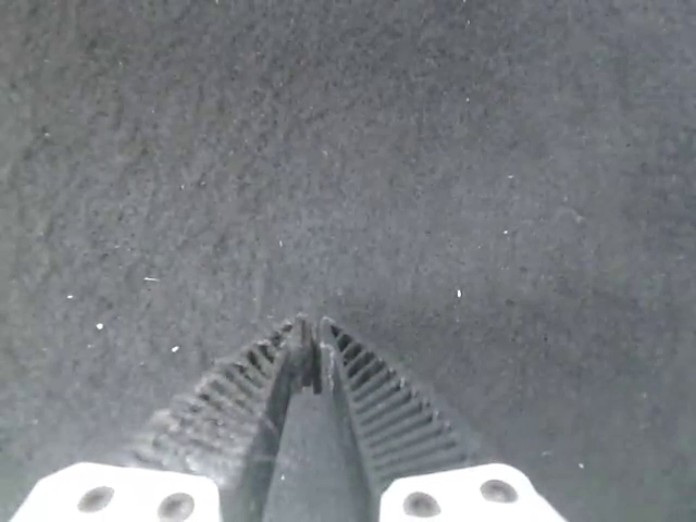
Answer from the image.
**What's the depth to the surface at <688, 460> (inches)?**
5.0 in.

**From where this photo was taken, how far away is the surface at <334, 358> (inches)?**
4.3 in.

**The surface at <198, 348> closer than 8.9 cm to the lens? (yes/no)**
No.

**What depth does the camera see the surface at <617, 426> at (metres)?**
0.130 m.

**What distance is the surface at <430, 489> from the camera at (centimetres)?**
7.4 cm.

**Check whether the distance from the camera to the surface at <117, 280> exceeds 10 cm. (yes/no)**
Yes.

